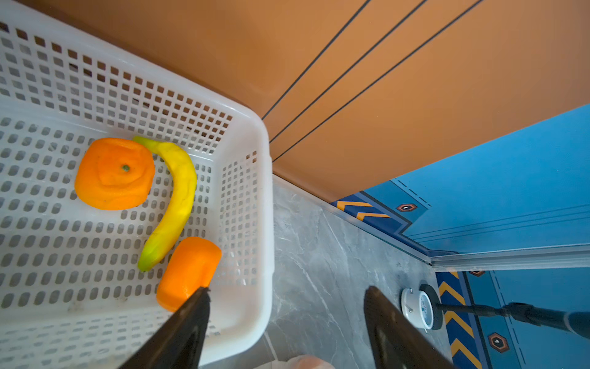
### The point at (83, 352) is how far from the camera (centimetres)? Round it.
16

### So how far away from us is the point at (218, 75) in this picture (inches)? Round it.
11

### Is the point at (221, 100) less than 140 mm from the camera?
no

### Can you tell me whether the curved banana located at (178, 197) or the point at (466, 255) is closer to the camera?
curved banana located at (178, 197)

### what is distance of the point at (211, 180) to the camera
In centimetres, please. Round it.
33

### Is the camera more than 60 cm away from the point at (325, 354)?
no

